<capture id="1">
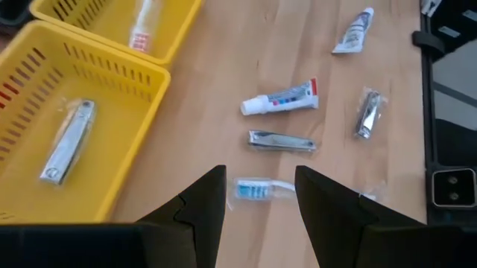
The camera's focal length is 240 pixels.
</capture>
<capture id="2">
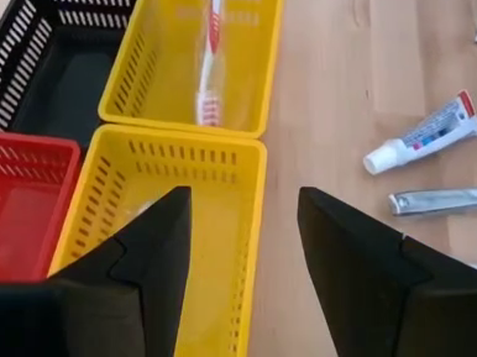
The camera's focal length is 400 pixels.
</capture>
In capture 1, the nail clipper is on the left.
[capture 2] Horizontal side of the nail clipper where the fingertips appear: left
